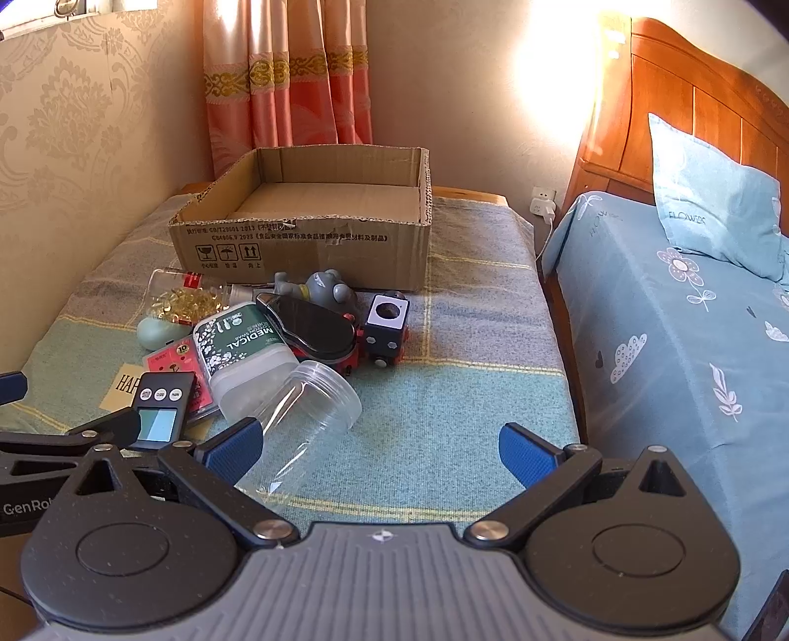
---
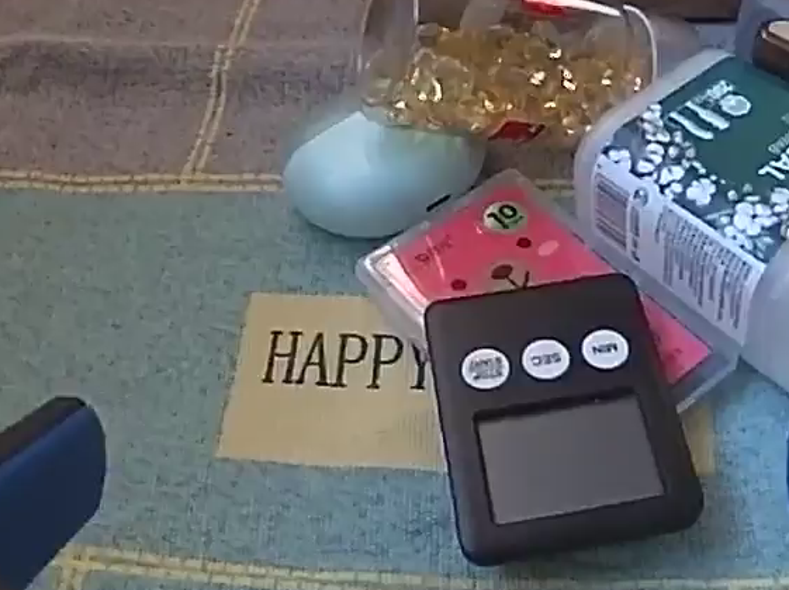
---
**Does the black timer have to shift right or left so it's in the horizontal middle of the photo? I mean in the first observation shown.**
right

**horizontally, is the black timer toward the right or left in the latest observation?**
right

